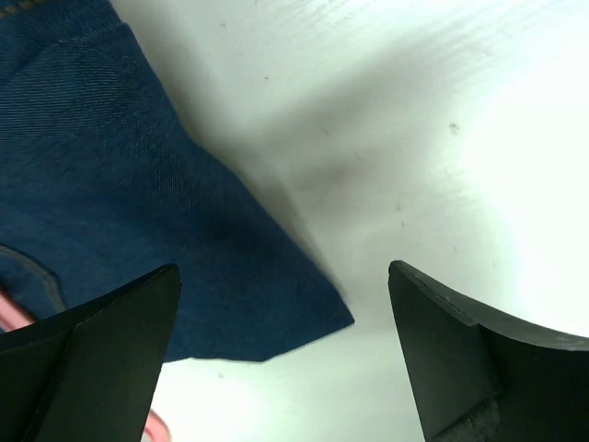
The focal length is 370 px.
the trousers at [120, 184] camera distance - 6 in.
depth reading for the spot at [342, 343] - 9 in.
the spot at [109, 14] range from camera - 5 in.
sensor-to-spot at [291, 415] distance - 11 in.
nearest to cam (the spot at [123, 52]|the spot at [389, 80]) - The spot at [123, 52].
